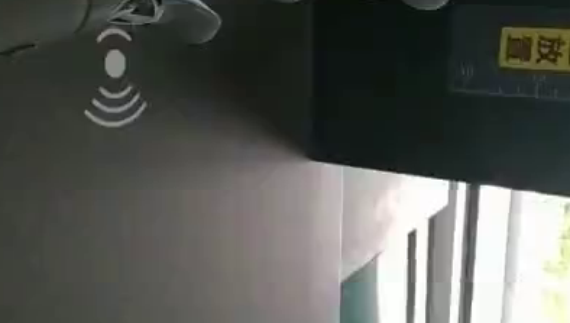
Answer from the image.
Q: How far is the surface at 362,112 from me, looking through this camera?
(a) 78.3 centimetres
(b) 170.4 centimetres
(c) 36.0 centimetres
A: c
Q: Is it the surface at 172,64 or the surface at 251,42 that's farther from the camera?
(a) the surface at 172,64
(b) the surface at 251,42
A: b
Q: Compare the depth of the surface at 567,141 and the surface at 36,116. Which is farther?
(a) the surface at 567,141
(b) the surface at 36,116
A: a
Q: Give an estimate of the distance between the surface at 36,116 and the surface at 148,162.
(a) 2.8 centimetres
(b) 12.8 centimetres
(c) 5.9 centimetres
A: c
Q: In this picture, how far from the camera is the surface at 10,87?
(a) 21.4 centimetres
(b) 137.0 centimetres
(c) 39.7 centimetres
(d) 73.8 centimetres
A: a
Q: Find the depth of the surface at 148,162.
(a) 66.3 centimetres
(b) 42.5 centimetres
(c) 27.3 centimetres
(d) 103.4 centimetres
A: c
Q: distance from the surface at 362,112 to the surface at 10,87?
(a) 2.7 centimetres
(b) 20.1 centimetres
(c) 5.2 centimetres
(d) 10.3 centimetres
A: b
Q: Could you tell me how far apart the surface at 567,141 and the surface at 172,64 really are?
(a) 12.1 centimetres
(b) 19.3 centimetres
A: b
